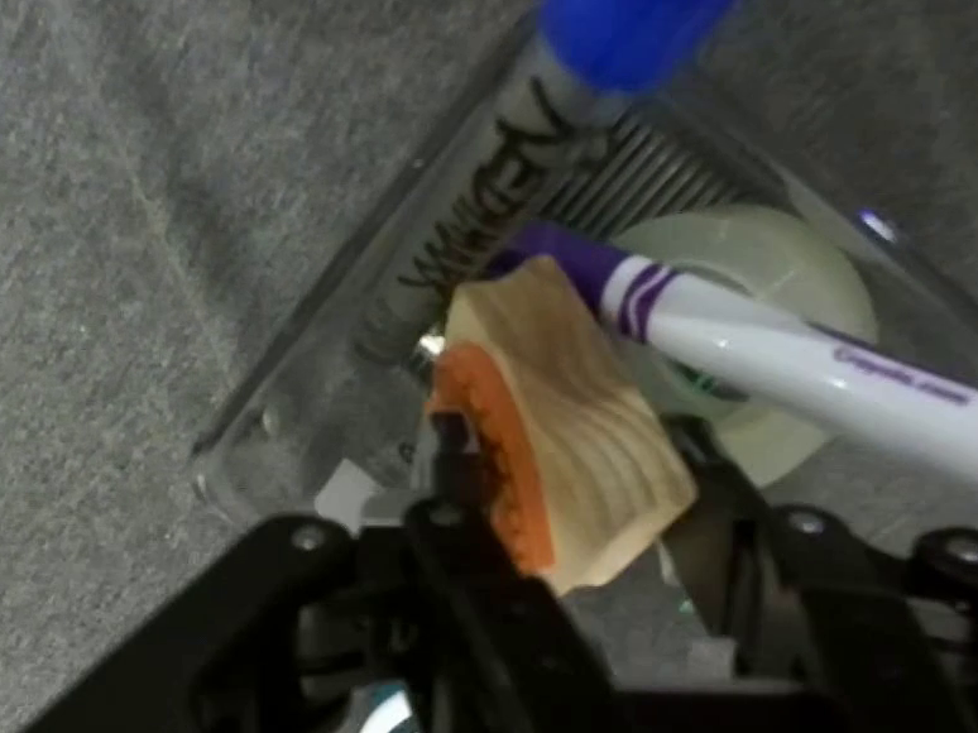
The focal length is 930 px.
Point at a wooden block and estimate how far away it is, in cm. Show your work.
Position in the image: (597, 487)
Edges: (465, 285), (629, 562)
Size in the image = √((629 - 465)² + (562 - 285)²) = 322 px
Physical size ≈ 4.8 cm
Depth = focal length × physical size / size in the image = 930 × 4.8 / 322 = 13.9 cm
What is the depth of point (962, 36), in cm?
17.5
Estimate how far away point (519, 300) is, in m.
0.146
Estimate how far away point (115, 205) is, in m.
0.223
